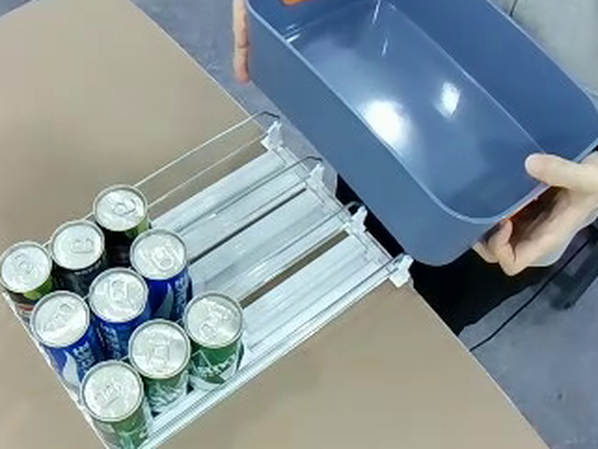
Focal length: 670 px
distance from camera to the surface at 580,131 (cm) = 54.4
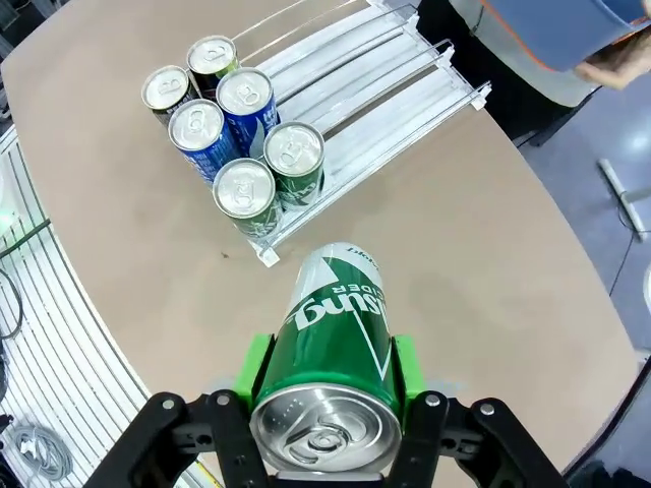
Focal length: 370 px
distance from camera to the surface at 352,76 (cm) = 45.4
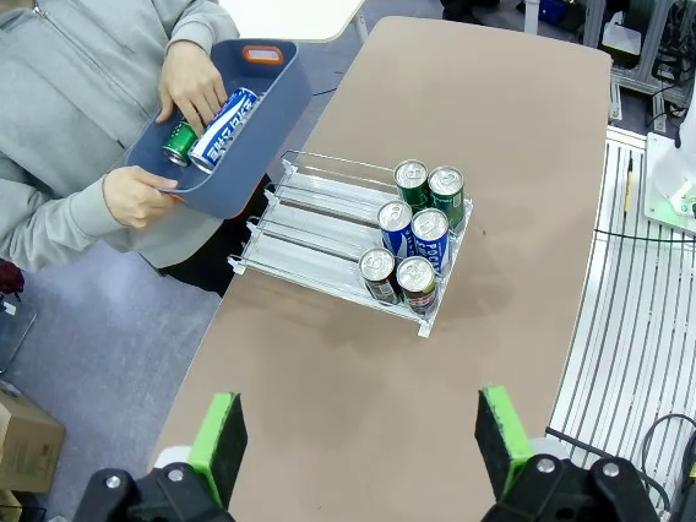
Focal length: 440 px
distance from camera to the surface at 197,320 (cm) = 182.4
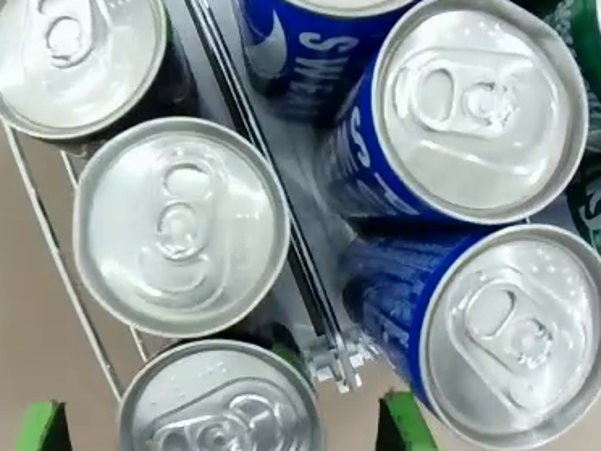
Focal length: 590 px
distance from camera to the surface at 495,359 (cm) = 12.4
